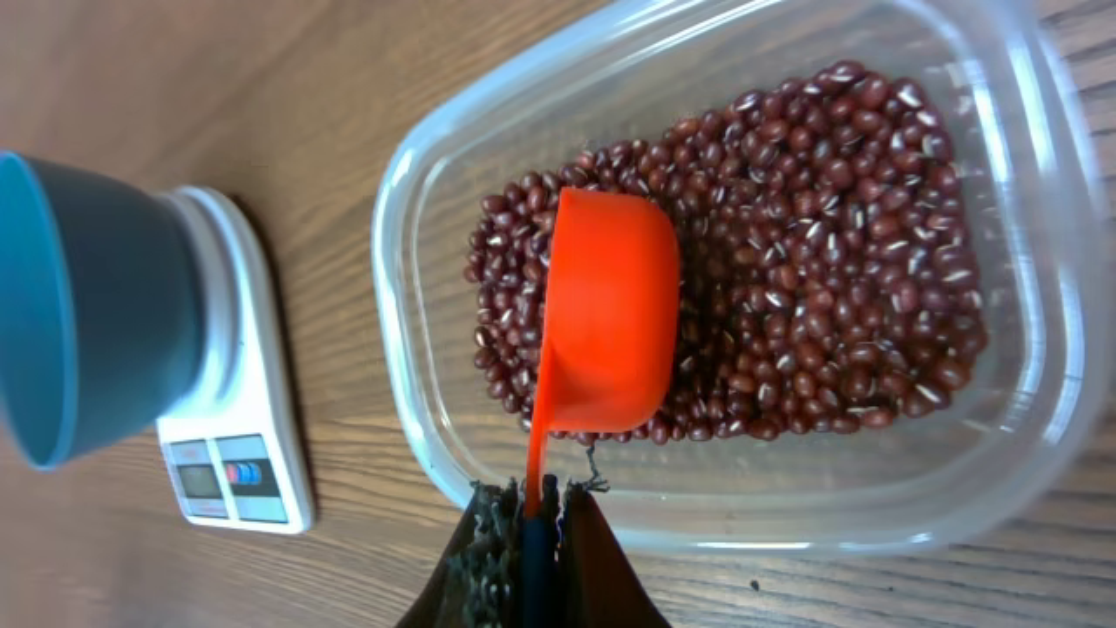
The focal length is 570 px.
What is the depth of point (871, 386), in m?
0.134
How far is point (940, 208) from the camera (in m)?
0.128
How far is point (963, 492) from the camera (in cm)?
15.1
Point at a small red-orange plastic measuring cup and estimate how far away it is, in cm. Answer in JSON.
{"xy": [611, 323], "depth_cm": 12.0}
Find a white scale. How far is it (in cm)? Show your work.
Pixel: (231, 445)
Endpoints: (183, 187), (247, 530)
Apparent size = sqrt((247 - 183)**2 + (530 - 187)**2) = 349 px
Real size ~ 21.6 cm
Distance from the camera = focal length * real size / apparent size = 570 * 21.6 / 349 = 35.3 cm
